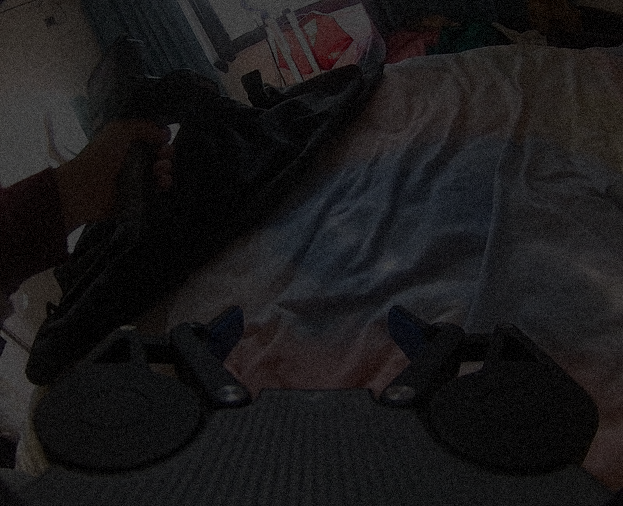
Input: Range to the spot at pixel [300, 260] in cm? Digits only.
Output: 25.1
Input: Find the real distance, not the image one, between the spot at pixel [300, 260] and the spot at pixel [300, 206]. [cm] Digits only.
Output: 8.9
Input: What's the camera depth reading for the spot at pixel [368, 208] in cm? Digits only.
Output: 26.8
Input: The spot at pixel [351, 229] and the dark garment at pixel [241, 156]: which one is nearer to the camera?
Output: spot at pixel [351, 229]
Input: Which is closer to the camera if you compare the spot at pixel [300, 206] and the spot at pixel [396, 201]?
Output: spot at pixel [396, 201]
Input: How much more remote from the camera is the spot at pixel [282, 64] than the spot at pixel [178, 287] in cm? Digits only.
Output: 82.7
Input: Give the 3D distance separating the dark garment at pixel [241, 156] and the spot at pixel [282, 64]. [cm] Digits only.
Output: 104.4
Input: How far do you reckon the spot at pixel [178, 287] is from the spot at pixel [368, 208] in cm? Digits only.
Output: 22.5
